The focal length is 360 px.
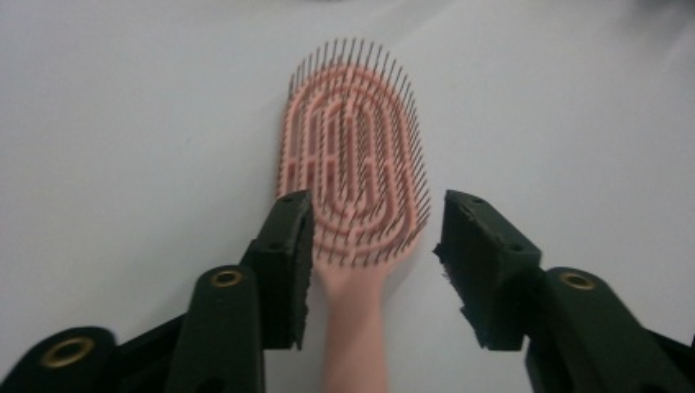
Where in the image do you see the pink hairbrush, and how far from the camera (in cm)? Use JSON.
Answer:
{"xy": [353, 179], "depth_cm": 17.3}

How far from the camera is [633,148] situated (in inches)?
8.83

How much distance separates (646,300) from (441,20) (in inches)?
8.53

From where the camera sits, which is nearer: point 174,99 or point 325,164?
point 325,164

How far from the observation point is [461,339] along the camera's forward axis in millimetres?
158

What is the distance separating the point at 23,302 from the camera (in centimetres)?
14.5

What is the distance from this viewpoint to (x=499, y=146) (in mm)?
212

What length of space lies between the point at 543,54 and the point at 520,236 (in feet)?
0.772

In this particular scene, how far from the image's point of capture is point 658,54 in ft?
0.889

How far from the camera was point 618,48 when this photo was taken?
27.0 cm

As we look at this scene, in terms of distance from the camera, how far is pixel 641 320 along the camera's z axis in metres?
0.172

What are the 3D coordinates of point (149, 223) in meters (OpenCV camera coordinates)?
(-0.093, 0.013, 0.167)

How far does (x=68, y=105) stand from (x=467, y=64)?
243 mm

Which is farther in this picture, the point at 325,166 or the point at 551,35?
the point at 551,35

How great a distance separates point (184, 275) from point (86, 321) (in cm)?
4.0

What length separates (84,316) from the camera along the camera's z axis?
14.6 centimetres

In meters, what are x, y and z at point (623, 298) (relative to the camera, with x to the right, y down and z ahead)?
(0.138, 0.051, 0.177)

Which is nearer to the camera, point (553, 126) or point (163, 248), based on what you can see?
point (163, 248)
